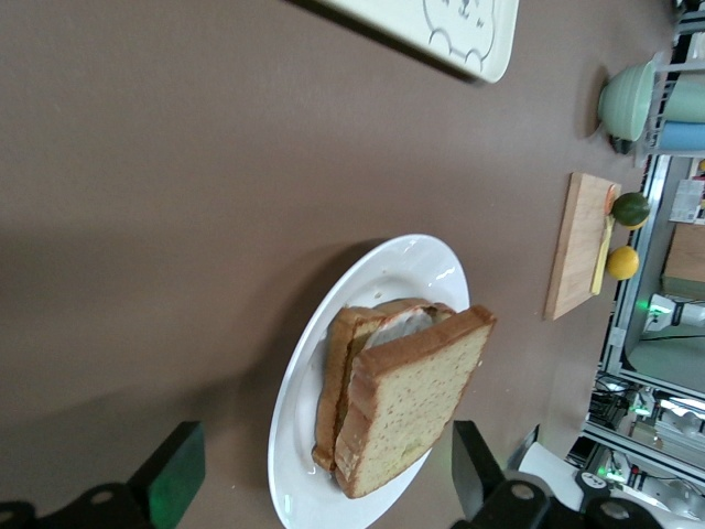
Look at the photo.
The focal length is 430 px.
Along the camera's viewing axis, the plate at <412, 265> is 12.0 inches out.
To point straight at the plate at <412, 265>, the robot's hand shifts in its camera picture up.
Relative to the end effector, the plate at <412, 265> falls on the right.
